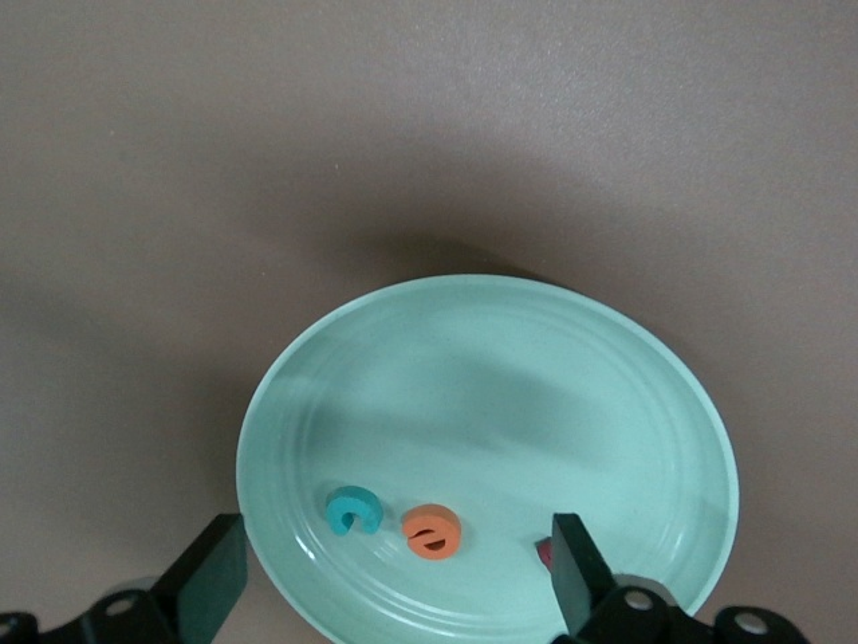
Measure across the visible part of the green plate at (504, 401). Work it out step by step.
Physical size: about 18.9 cm
Opposite edges: (237, 459), (733, 459)
Size in pixels = 733 - 237 = 496 px
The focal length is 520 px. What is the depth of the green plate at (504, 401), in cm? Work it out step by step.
Depth = focal length * physical size / size in pixels = 520 * 18.9 / 496 = 19.8 cm
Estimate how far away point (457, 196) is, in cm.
19.4
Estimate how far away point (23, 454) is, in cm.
25.8
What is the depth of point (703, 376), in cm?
20.5
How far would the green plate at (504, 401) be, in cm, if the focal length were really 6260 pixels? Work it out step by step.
Depth = focal length * physical size / size in pixels = 6260 * 18.9 / 496 = 238.5 cm
